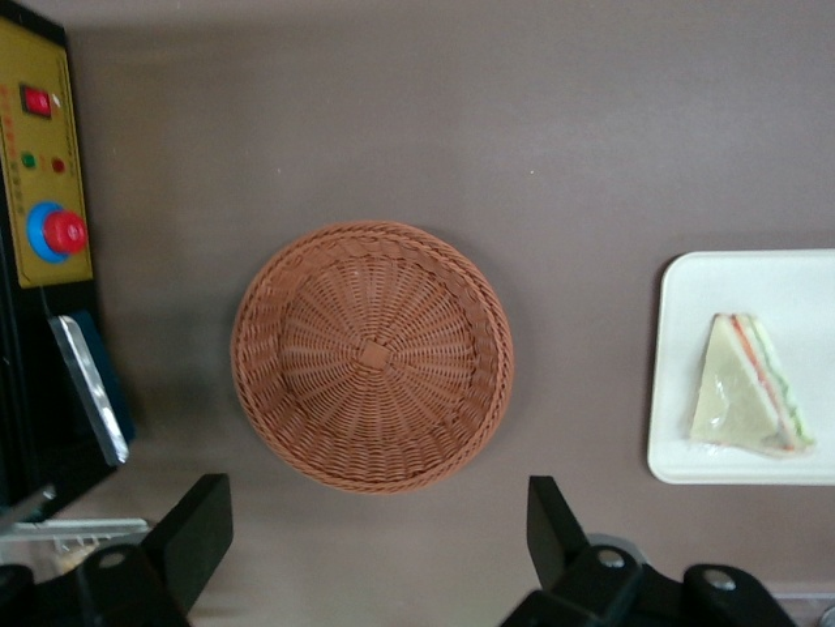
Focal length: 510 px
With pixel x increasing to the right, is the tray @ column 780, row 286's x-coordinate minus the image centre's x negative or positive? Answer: Positive
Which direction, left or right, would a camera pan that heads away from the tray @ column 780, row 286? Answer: Left
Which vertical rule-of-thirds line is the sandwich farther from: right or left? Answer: Left
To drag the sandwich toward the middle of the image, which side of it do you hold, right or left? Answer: Left
